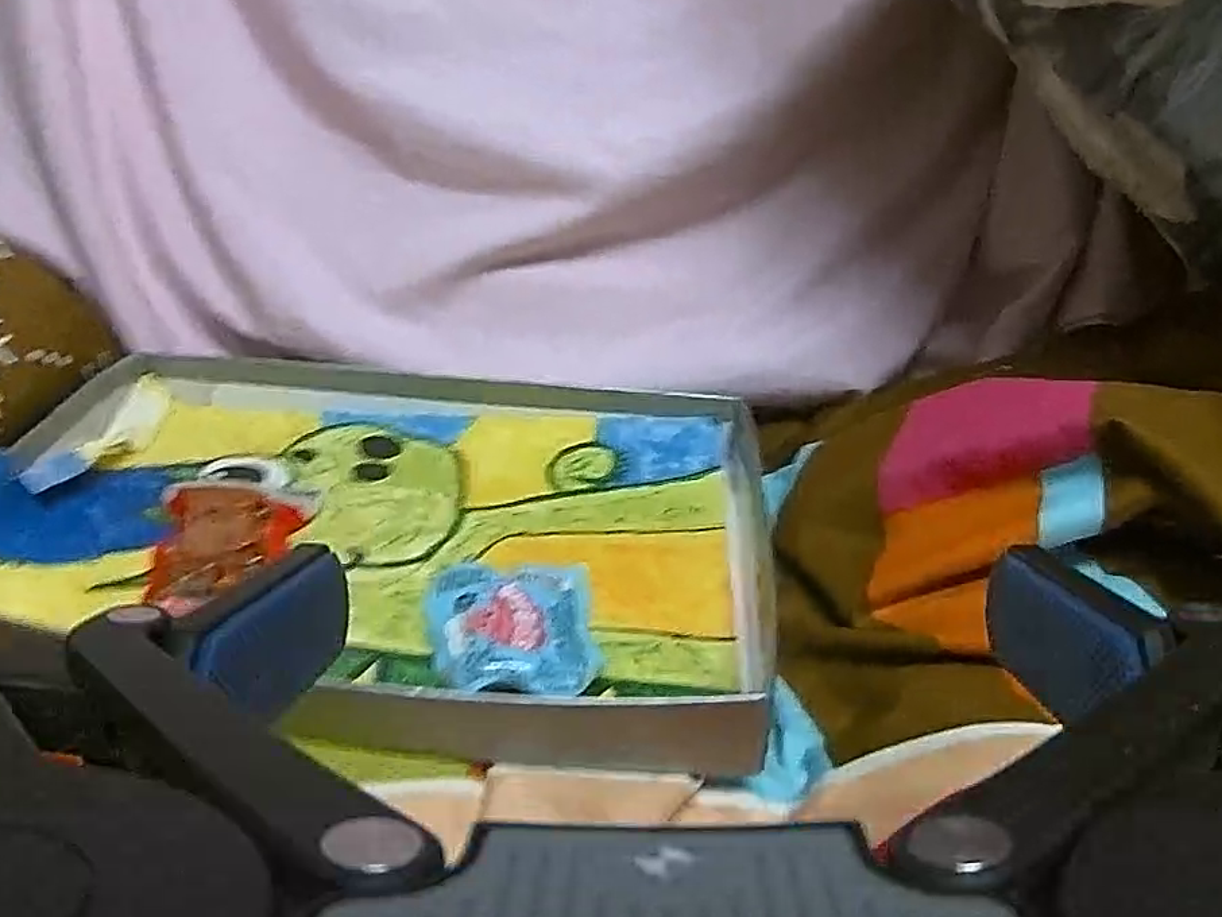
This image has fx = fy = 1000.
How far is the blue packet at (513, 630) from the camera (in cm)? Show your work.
True size ≈ 6.1 cm
Edges: (427, 628), (592, 632)
Size in pixels = √((592 - 427)² + (632 - 628)²) = 165 px
Depth = focal length × true size / size in pixels = 1000 × 6.1 / 165 = 37.0 cm
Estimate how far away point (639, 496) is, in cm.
47.6
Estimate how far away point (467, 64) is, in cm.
55.4
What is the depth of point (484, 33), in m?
0.559
